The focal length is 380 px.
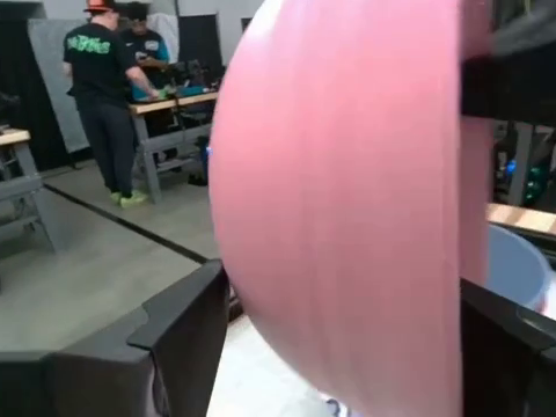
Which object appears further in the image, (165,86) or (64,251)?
(165,86)

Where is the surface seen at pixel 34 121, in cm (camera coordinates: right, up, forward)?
(-230.5, 82.7, 356.2)

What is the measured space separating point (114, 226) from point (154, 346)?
3.129 meters

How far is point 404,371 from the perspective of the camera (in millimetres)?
64

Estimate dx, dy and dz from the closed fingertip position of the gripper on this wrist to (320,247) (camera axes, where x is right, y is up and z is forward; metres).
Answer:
(-0.005, 0.014, -0.044)

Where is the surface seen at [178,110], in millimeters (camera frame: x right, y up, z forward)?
(-794, 784, 3025)

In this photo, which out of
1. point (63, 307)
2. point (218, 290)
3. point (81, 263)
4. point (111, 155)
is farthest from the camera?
point (111, 155)

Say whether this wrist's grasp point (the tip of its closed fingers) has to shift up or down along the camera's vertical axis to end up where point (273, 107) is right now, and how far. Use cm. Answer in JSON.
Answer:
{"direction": "up", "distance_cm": 3.9}

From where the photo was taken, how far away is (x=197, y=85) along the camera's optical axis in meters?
3.101

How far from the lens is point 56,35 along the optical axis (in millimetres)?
3573

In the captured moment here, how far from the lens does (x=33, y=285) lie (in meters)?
2.137

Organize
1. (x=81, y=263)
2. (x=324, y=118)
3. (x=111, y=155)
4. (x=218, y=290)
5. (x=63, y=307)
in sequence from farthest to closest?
(x=111, y=155) > (x=81, y=263) > (x=63, y=307) > (x=218, y=290) > (x=324, y=118)

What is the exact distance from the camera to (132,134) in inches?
113.75

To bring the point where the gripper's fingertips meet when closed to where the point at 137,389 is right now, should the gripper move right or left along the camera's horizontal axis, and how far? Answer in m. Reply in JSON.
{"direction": "left", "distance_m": 0.033}

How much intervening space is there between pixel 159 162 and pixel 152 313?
345.9 cm

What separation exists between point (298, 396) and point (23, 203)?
2.825 m

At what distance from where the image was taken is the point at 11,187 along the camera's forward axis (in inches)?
90.80

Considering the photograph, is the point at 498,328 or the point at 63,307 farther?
the point at 63,307

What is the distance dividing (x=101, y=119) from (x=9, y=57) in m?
1.402

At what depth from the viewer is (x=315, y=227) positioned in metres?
0.064

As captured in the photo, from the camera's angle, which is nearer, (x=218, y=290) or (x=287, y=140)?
(x=287, y=140)

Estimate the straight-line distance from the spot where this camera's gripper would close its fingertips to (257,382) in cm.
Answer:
33.1

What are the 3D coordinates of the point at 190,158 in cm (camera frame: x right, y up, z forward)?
(-80.6, 46.4, 348.0)

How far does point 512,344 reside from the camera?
0.205 feet

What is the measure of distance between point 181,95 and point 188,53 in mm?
632

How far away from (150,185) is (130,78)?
0.854 m

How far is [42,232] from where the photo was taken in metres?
2.797
